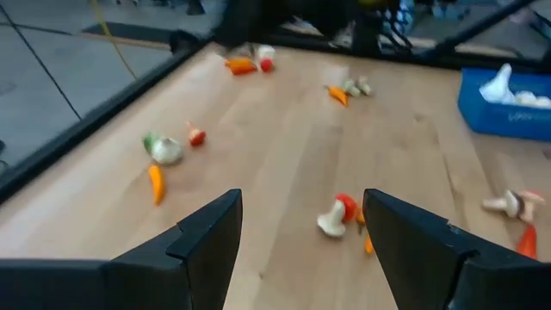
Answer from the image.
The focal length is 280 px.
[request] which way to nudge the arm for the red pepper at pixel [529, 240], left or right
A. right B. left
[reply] A
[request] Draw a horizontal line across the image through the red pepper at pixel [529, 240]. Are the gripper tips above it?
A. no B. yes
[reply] B
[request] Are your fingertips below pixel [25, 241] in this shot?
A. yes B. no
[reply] B
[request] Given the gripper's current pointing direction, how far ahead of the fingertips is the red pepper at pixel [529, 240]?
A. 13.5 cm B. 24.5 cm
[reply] A
